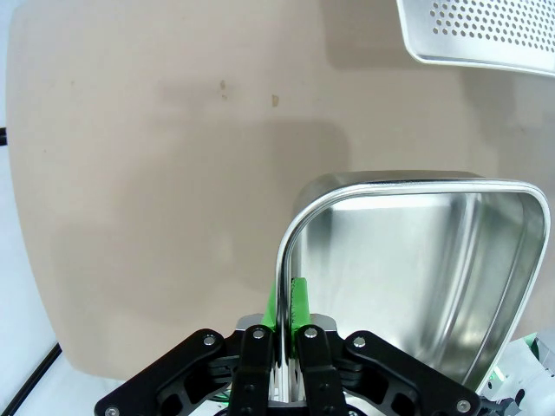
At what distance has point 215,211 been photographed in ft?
1.158

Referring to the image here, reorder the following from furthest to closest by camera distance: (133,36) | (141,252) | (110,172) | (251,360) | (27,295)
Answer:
(27,295) > (141,252) > (110,172) > (133,36) > (251,360)

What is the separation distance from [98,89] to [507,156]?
20.89 inches

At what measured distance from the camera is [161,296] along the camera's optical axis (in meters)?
0.382

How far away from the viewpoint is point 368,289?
21.5cm

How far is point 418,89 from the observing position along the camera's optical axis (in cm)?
32.2

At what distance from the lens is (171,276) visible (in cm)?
37.4

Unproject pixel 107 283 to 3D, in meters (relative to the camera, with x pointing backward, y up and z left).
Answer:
(-0.375, -0.096, 0.227)

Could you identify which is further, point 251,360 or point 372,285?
point 372,285

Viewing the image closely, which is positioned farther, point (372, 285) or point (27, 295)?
point (27, 295)

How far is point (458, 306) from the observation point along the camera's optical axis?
0.212 meters

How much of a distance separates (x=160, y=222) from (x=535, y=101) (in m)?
0.541

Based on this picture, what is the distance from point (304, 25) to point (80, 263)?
1.338 ft

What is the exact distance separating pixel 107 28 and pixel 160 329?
39.6cm

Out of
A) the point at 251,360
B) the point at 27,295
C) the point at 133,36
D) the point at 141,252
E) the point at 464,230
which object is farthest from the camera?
the point at 27,295

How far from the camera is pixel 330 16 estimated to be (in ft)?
0.975

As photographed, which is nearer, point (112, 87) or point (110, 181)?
point (112, 87)

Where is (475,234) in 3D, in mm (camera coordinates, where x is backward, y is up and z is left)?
(-200, -16, -146)

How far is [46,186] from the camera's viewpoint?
0.334m

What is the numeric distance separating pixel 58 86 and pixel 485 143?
547 mm

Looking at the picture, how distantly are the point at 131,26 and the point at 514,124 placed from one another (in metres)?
0.504

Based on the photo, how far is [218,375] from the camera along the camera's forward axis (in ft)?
0.336

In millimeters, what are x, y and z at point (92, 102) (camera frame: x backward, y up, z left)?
(-311, 129, 217)
